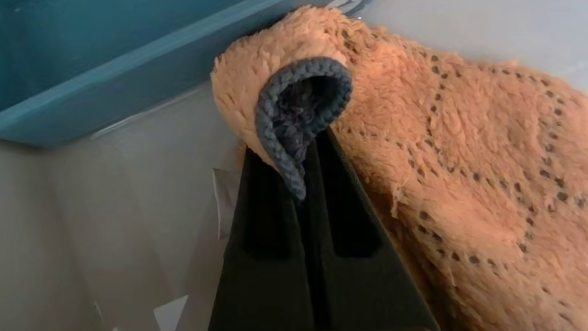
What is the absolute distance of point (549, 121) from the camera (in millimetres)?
165

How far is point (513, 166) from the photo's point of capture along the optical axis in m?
0.156

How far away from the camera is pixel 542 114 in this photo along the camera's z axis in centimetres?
16.6

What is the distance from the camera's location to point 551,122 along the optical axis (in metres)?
0.165

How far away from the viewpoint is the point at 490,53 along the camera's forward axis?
195 mm

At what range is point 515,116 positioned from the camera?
0.165 metres

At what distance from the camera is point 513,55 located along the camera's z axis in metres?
0.194

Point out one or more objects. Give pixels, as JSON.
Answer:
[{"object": "blue tray", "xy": [100, 24]}, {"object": "towel", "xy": [492, 182]}]

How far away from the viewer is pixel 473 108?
0.535 feet
